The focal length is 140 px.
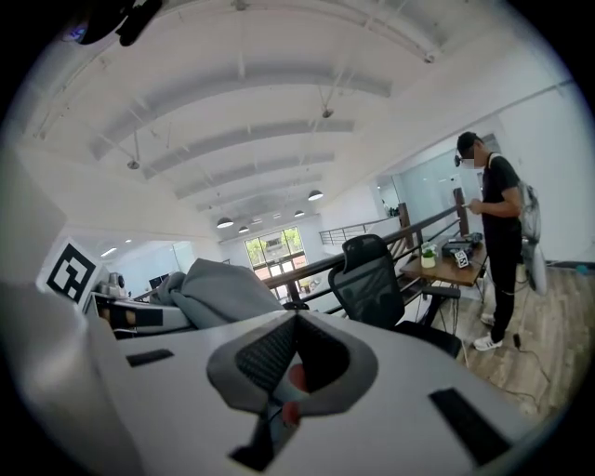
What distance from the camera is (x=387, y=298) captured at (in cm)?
78.4

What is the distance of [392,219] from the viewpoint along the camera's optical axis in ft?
9.69

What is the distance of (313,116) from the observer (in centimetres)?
265.2

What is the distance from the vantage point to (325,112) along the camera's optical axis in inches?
66.59

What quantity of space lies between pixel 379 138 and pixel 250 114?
118.52 inches

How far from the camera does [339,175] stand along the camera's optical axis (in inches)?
186.76

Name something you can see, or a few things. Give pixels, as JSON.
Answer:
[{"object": "grey cloth", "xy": [219, 287]}]

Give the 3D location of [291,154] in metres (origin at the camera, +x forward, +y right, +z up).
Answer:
(4.016, -0.226, 2.683)

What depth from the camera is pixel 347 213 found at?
526.9 cm

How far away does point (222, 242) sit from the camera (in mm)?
6431

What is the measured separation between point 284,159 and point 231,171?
1691mm

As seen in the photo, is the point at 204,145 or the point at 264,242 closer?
the point at 204,145

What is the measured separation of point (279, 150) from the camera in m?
3.58

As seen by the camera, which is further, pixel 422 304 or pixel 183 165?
pixel 183 165

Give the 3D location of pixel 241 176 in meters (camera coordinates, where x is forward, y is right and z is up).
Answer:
(3.998, -1.797, 2.001)

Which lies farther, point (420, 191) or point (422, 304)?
point (420, 191)

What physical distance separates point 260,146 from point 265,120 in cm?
79.6

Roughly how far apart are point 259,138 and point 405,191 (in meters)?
4.90
